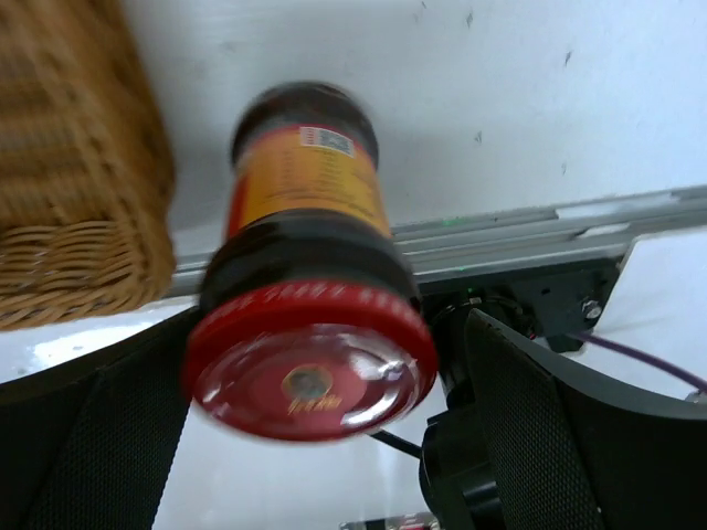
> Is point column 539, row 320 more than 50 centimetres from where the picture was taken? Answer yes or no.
No.
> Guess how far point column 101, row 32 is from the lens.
Looks like 13.1 centimetres.
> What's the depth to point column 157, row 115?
The depth is 18.4 centimetres.
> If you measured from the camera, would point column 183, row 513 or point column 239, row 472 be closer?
Should be point column 239, row 472.
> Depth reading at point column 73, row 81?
Point column 73, row 81 sits about 12.1 centimetres away.
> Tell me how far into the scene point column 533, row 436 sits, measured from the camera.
The depth is 9.3 centimetres.
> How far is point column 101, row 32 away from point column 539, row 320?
The distance is about 30.5 centimetres.
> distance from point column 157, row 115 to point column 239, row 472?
roughly 39.8 centimetres
